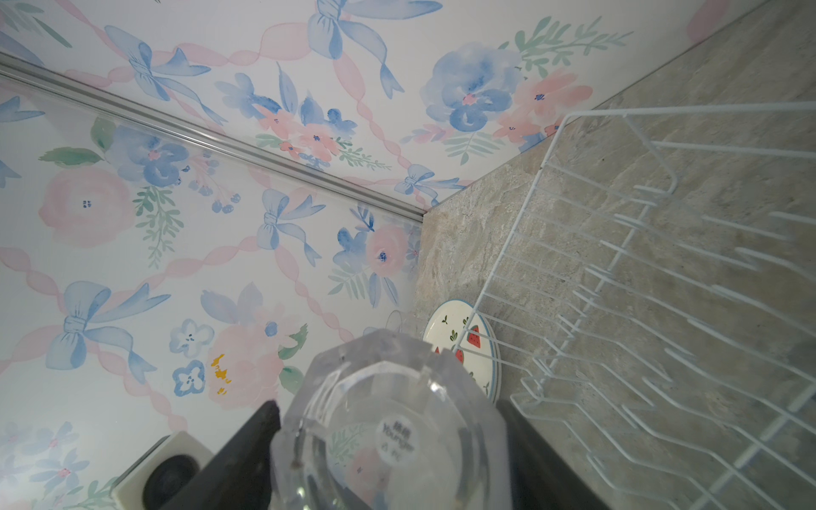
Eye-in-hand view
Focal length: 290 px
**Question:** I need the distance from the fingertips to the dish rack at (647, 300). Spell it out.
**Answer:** Thirty-four centimetres

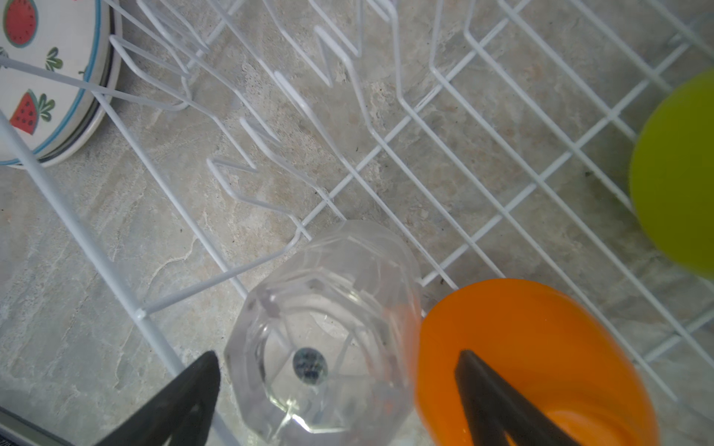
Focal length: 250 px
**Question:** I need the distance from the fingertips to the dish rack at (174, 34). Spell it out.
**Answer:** Twenty-eight centimetres

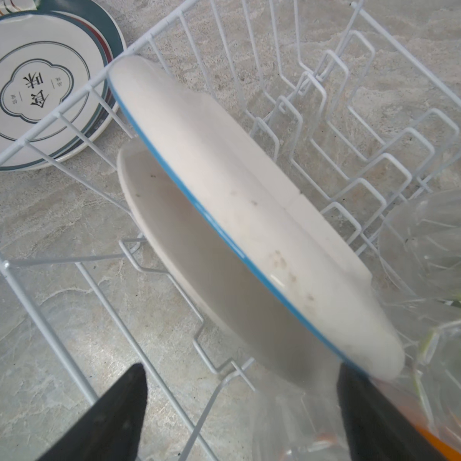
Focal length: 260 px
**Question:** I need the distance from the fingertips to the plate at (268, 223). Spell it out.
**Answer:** Six centimetres

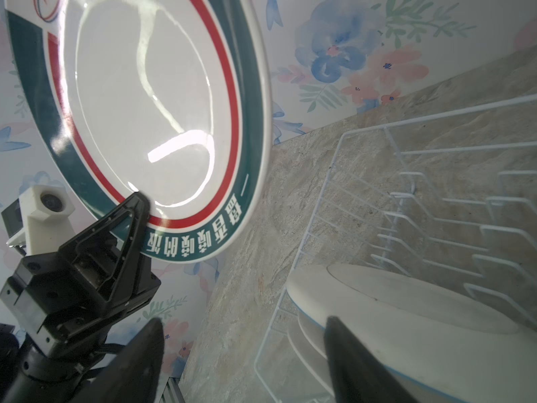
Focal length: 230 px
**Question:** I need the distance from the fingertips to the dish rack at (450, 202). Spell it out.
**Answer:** Thirty-four centimetres

